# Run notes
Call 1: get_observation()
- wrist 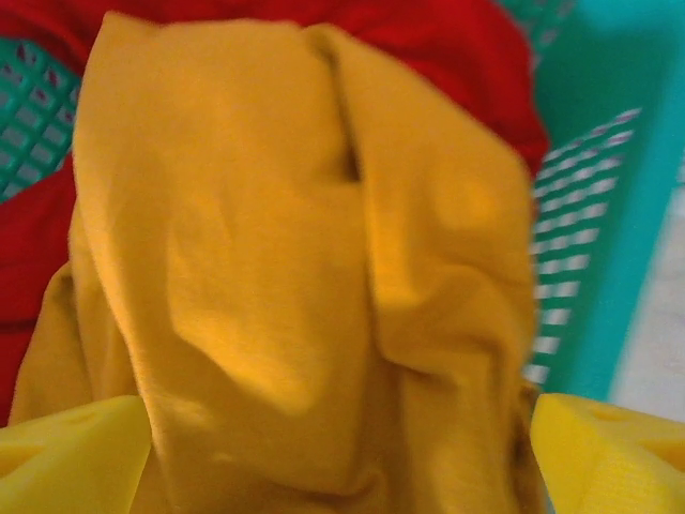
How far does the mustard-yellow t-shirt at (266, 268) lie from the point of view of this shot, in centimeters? 12.8
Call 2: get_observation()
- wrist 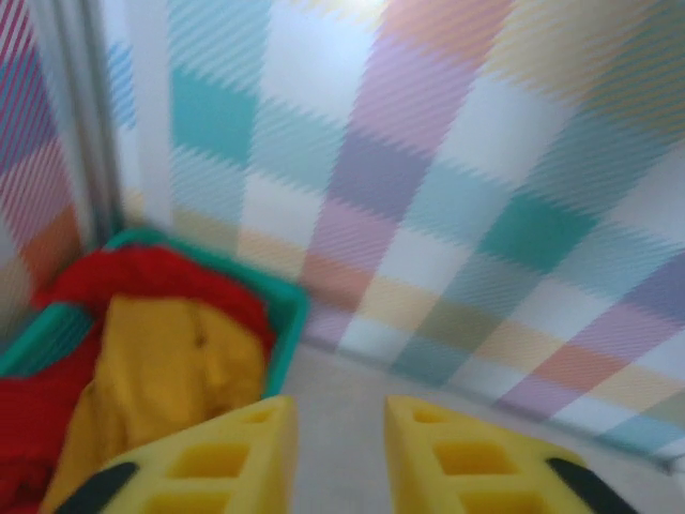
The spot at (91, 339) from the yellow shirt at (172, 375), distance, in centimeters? 12.9
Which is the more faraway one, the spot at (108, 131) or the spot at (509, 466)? spot at (108, 131)
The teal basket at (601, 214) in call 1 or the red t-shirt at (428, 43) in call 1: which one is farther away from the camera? red t-shirt
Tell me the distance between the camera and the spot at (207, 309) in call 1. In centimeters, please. 13.0
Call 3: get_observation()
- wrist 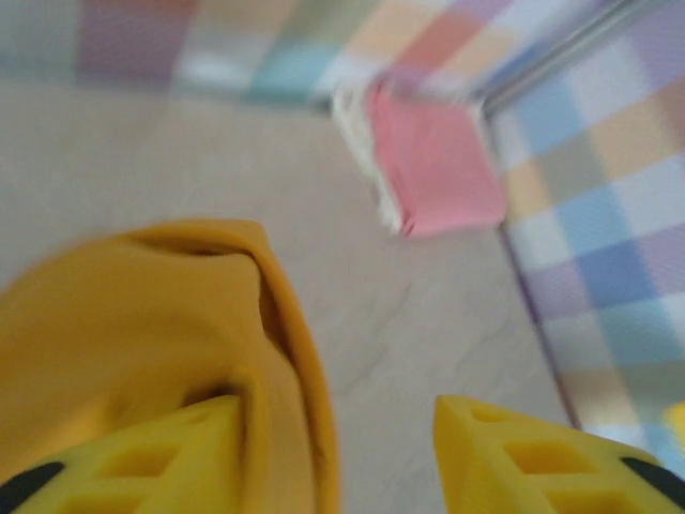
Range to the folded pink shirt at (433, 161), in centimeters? 58.7
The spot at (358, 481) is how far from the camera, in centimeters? 41.4
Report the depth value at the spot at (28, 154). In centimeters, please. 33.6
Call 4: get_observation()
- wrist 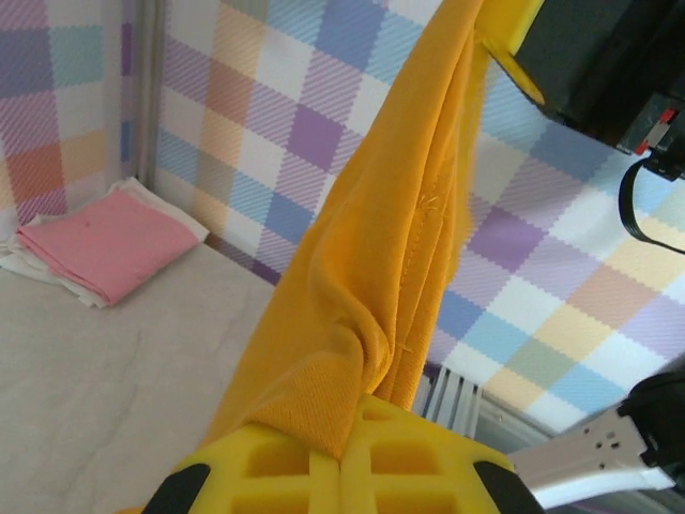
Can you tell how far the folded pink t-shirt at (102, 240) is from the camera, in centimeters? 72.3
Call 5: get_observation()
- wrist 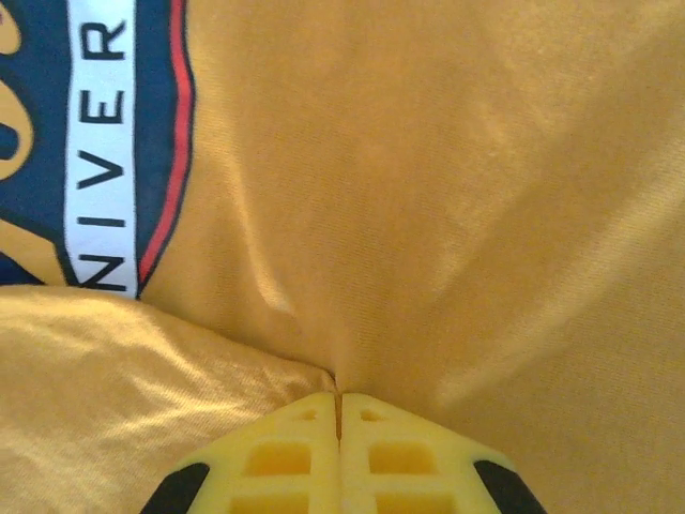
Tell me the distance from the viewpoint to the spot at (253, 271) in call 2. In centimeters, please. 55.3
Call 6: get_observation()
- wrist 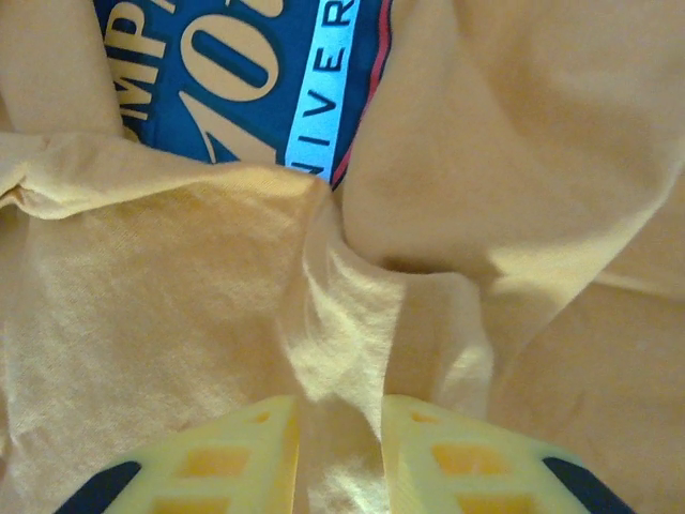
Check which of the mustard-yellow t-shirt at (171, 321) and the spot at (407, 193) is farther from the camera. mustard-yellow t-shirt at (171, 321)
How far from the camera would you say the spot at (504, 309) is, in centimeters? 13.1
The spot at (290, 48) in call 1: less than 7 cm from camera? No.
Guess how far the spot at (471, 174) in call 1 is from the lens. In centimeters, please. 14.4
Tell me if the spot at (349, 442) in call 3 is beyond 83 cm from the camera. No.
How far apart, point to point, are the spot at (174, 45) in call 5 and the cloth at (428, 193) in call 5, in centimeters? 6.5
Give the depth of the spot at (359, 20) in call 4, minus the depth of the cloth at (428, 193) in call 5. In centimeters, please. 50.5
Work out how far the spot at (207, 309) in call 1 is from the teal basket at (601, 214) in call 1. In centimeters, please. 13.6
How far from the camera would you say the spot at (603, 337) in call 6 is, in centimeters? 14.3
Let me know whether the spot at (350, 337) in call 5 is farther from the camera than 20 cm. No.
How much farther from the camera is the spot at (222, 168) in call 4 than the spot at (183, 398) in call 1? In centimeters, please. 68.8
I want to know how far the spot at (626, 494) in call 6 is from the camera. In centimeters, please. 13.2
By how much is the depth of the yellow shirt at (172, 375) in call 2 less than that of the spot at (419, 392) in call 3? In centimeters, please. 6.9
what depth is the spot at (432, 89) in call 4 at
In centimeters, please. 11.6
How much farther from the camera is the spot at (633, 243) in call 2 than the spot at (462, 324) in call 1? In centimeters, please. 28.2
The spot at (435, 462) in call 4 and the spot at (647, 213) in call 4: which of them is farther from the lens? spot at (647, 213) in call 4
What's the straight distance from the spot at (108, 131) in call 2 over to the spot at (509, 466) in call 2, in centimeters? 50.3
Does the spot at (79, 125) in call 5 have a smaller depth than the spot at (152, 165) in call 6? Yes.
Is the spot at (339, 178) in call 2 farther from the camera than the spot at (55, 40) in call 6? Yes.
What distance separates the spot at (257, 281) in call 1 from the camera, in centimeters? 12.8
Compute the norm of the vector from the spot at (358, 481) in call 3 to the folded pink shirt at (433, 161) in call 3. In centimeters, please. 41.3
